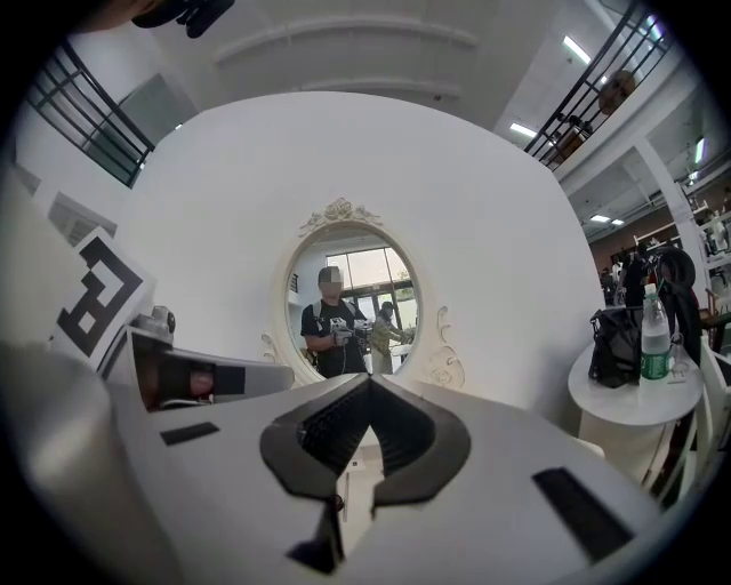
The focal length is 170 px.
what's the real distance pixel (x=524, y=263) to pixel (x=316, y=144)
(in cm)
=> Approximately 108.8 cm
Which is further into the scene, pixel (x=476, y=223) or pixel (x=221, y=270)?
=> Pixel (x=476, y=223)
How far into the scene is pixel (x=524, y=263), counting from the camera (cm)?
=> Approximately 59.9 cm
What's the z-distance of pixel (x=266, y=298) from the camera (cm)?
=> Approximately 52.4 cm
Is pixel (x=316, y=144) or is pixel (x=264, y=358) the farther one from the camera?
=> Pixel (x=316, y=144)
